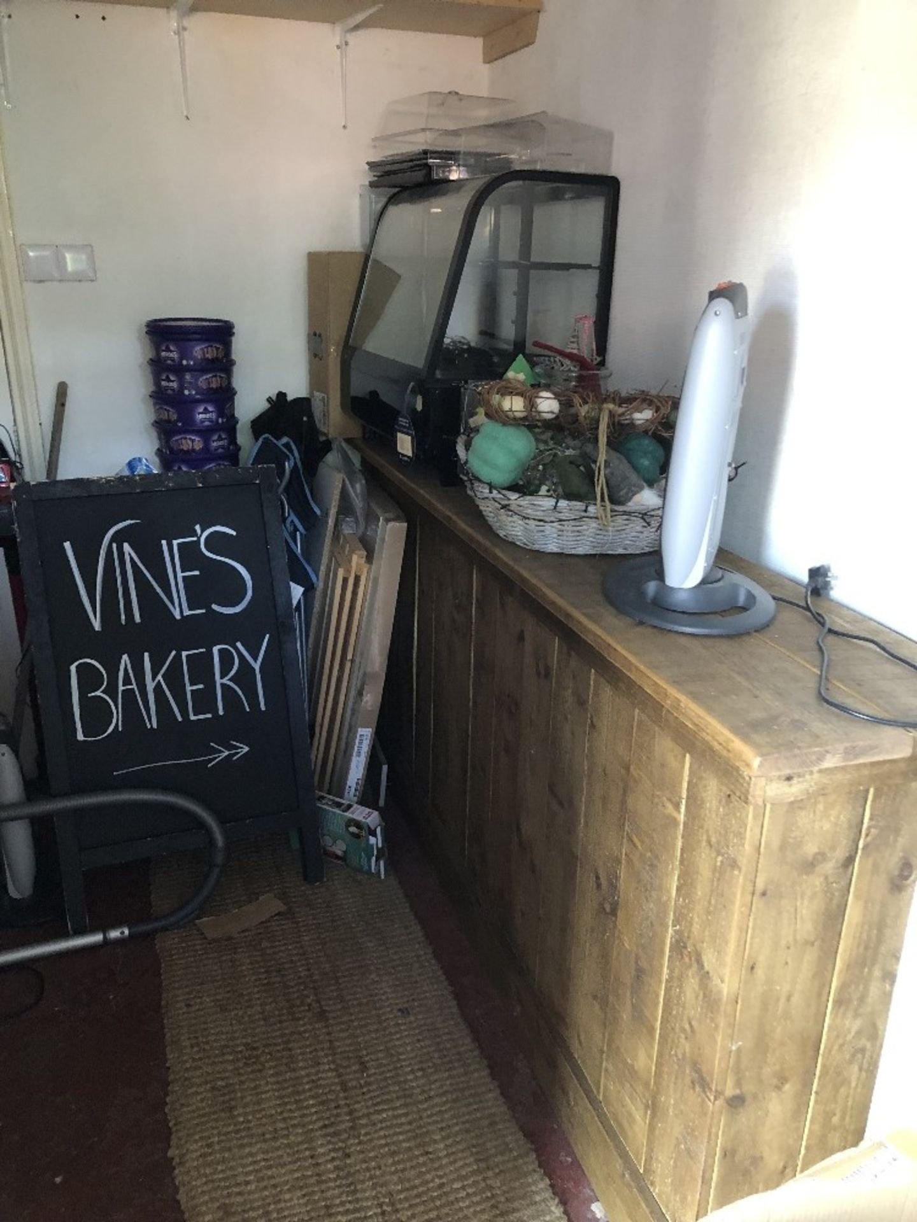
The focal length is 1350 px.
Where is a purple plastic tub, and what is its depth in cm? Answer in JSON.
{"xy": [191, 341], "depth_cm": 317.0}
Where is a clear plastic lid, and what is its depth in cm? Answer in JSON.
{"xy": [490, 136], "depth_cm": 297.8}
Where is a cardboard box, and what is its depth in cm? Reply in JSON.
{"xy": [332, 336], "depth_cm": 328.5}
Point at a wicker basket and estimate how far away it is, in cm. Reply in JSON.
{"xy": [564, 520], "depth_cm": 228.7}
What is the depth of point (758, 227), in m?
2.319
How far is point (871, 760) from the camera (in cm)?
185.0
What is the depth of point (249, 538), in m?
2.749
